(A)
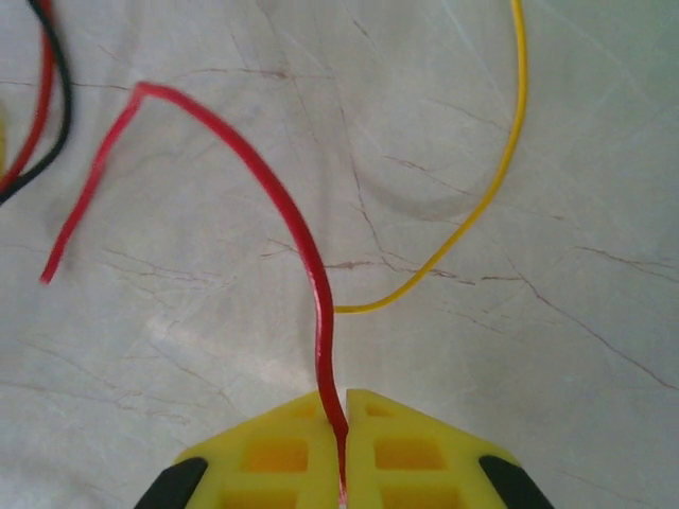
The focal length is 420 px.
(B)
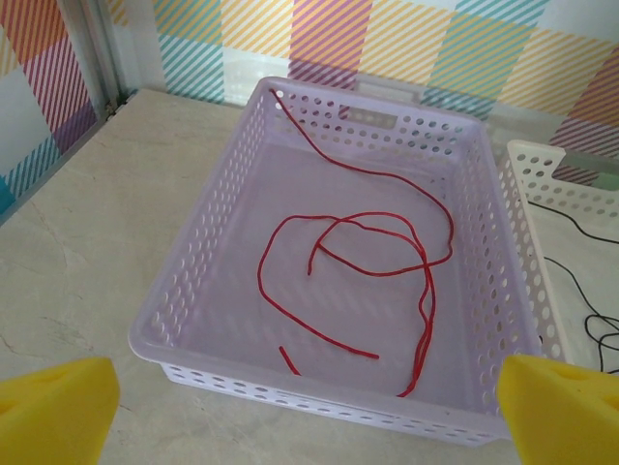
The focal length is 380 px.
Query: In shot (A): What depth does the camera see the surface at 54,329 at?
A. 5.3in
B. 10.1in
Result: A
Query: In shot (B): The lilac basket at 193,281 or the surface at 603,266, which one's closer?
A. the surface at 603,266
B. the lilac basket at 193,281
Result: B
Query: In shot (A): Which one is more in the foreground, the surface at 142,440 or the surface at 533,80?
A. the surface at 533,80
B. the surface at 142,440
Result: A
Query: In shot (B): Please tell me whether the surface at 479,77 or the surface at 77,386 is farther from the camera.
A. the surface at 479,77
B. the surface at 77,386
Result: A
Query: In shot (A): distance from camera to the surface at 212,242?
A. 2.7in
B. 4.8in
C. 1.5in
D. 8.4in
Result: B
